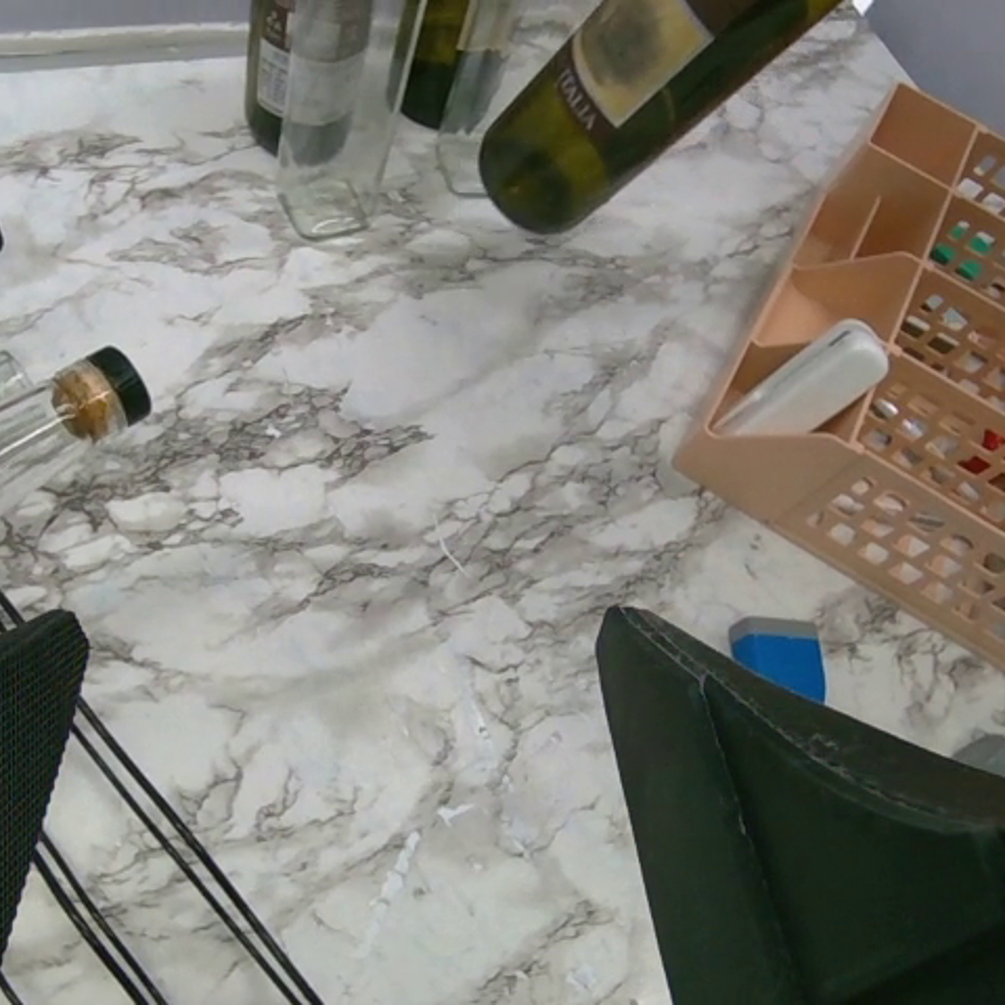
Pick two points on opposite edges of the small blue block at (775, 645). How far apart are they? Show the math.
Real size ~ 5.0 cm
Opposite edges: (732, 626), (822, 666)
Apparent size = sqrt((822 - 732)**2 + (666 - 626)**2) = 98 px
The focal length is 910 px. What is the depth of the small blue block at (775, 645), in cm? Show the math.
Distance from the camera = focal length * real size / apparent size = 910 * 5.0 / 98 = 46.4 cm
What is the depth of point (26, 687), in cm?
12.4
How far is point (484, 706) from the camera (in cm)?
46.2
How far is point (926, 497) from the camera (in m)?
0.459
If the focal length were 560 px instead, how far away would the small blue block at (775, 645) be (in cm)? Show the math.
Distance from the camera = focal length * real size / apparent size = 560 * 5.0 / 98 = 28.6 cm
